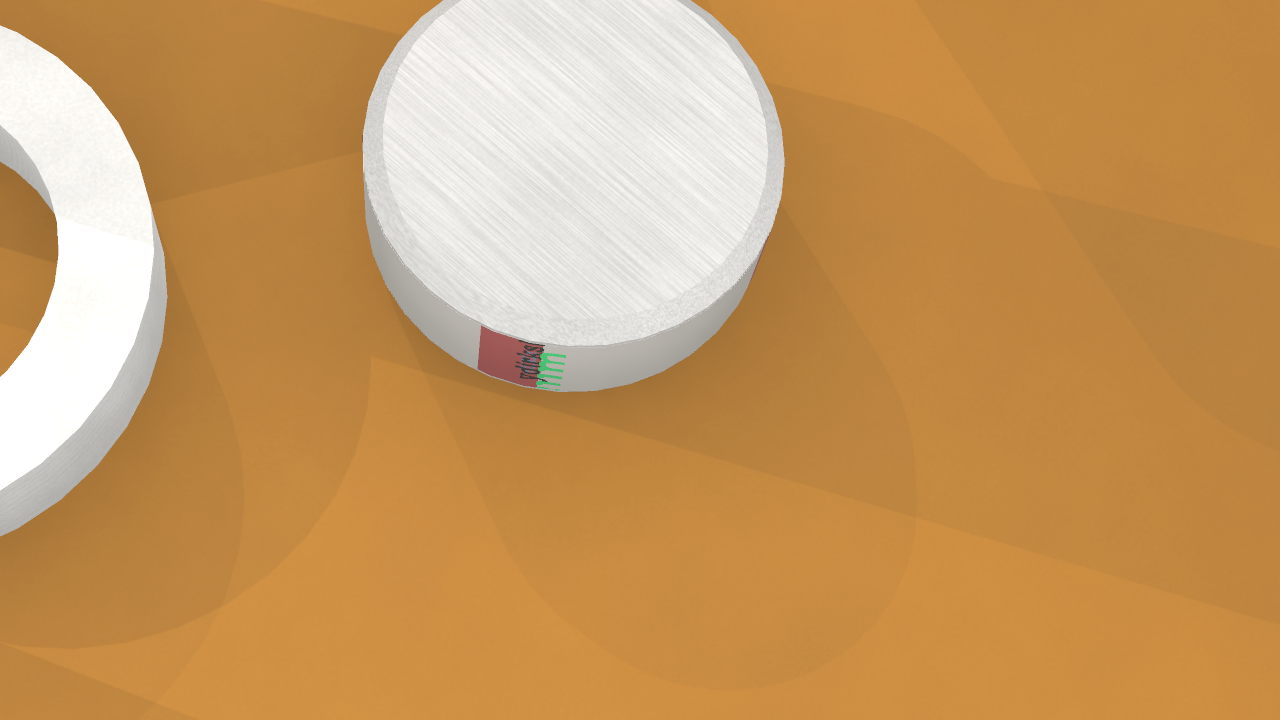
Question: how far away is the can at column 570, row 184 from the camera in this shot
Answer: 41.5 cm

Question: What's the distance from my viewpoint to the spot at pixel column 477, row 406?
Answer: 43.4 cm

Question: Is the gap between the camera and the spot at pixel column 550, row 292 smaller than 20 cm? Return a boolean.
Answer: False

